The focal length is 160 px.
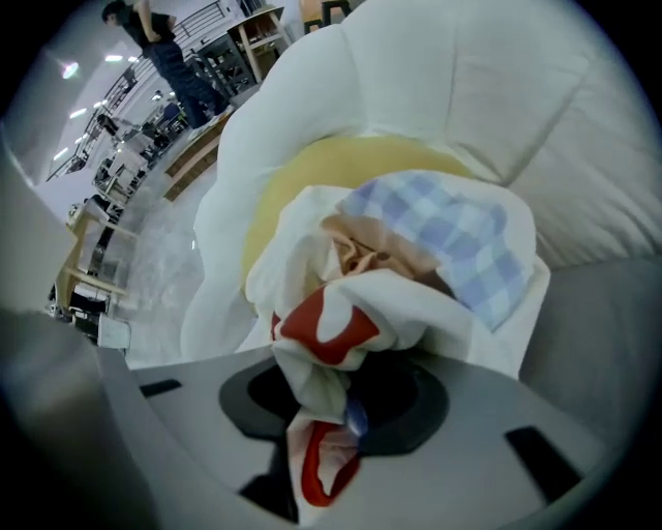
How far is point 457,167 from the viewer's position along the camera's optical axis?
5.53 inches

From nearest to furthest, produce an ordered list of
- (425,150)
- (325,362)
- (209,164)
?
(325,362)
(425,150)
(209,164)

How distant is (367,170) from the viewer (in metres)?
0.163

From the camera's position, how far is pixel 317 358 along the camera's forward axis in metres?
0.067

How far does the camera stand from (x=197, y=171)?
0.793 metres

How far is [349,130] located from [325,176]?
110 mm

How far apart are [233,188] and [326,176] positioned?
174mm

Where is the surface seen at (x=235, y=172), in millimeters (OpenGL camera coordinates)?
(-166, 154, -221)

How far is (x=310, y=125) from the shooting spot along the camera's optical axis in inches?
7.52

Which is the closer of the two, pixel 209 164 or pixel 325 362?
pixel 325 362

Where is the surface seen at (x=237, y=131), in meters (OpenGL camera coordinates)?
(-0.156, 0.215, -0.189)

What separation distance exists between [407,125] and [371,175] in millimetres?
114

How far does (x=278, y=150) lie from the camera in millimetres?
205

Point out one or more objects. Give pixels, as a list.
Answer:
- cloth [415, 259]

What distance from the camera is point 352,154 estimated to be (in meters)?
0.177

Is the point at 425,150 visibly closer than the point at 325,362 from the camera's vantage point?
No

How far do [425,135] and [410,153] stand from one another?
0.166ft

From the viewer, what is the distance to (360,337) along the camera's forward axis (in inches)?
2.61
